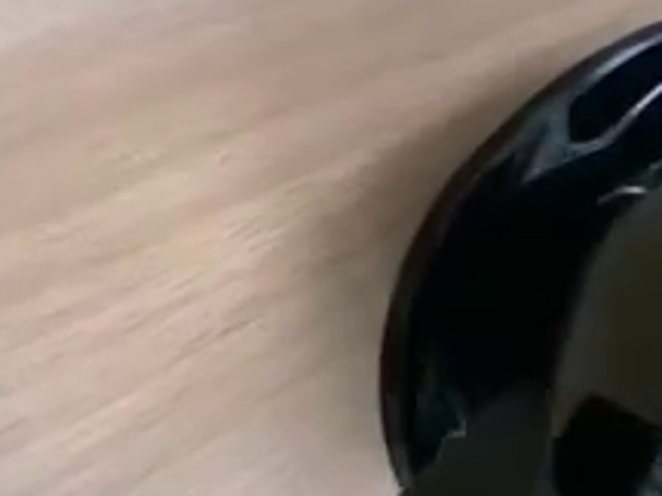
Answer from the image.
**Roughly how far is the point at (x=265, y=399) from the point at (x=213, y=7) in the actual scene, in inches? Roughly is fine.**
2 in

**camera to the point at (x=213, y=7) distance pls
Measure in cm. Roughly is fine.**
13 cm

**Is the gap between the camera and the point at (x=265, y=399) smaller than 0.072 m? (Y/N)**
N

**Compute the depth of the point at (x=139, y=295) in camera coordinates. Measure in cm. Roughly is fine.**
13 cm

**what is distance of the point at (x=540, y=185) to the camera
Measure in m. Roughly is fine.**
0.13 m

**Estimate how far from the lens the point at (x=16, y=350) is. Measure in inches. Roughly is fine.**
5 in

